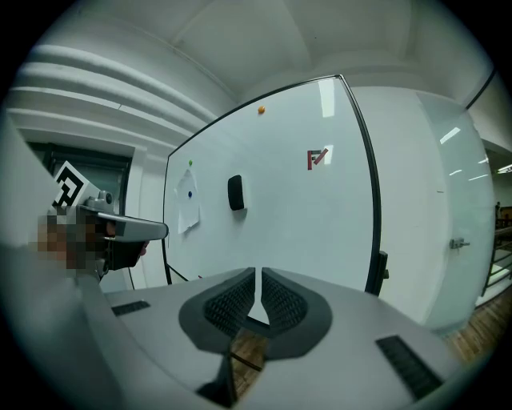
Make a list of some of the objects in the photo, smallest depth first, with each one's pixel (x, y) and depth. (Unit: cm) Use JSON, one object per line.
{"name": "whiteboard", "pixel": [286, 179], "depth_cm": 33.8}
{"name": "black whiteboard eraser", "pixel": [235, 190], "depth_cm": 38.7}
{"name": "white paper sheet", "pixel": [186, 193], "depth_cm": 61.3}

